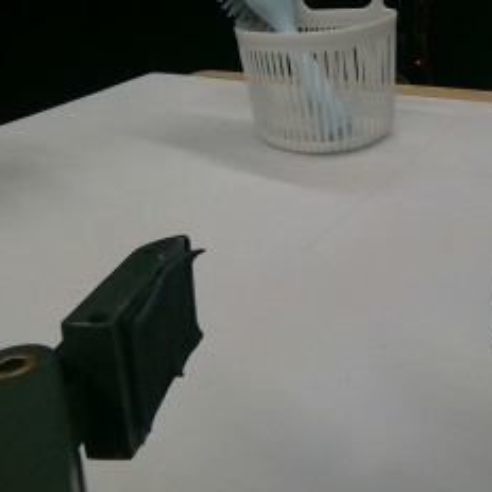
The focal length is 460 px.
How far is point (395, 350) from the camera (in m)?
0.196
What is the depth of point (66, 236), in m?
0.311
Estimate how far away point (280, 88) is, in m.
0.349
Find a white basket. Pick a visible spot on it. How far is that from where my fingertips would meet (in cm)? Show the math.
Where the fingertips would meet: pixel (345, 281), depth ≈ 11.2 cm
White basket: pixel (321, 68), depth ≈ 32.9 cm
Forward = object depth - fingertip depth = 32.9 - 11.2 = 21.7 cm
Right of the fingertips ≈ 0.0 cm
Down from the fingertips ≈ -13.9 cm
Distance = √(forward² + right² + down²) = √(21.7² + 0.0² + (-13.9)²) = 25.8 cm
